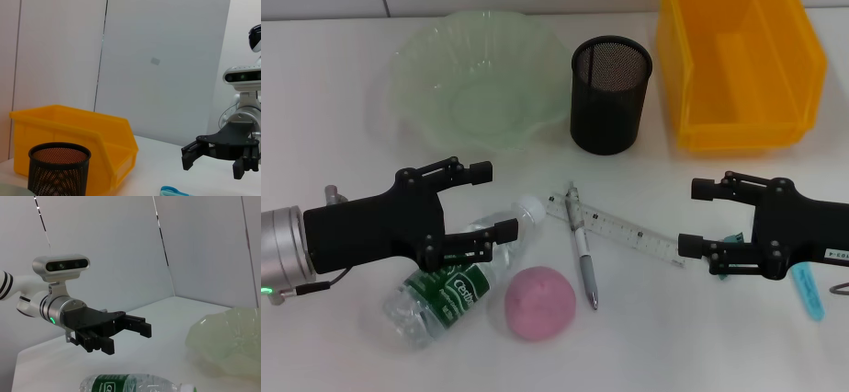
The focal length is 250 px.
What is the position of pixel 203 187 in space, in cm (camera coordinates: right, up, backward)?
(16.0, -18.8, -53.2)

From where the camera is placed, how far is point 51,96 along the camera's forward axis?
0.650 metres

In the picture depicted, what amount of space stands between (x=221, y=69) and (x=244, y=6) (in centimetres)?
54.5

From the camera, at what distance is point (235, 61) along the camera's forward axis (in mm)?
2188

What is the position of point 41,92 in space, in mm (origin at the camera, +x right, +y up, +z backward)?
(-211, 16, -608)

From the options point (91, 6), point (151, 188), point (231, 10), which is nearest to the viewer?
point (151, 188)

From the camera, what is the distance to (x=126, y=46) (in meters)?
0.865

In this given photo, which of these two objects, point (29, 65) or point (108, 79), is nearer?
point (29, 65)

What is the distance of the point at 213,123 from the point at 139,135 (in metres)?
1.630

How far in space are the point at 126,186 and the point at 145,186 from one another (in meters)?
0.037

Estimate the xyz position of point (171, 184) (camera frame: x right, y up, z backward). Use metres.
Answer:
(0.091, -0.179, -0.526)

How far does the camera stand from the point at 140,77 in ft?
2.820

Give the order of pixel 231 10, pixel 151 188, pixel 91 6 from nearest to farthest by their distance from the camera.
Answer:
pixel 151 188 < pixel 91 6 < pixel 231 10

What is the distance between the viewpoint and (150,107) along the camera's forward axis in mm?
856

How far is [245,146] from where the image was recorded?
37.2cm

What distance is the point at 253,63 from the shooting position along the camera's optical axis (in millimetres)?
2153

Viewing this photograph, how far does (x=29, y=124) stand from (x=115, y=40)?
20.09 inches

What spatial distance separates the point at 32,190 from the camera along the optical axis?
1.052ft

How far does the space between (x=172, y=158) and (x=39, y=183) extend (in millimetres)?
433

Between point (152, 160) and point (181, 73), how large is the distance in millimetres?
326

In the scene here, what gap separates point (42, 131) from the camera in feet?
1.446

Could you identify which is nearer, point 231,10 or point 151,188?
point 151,188
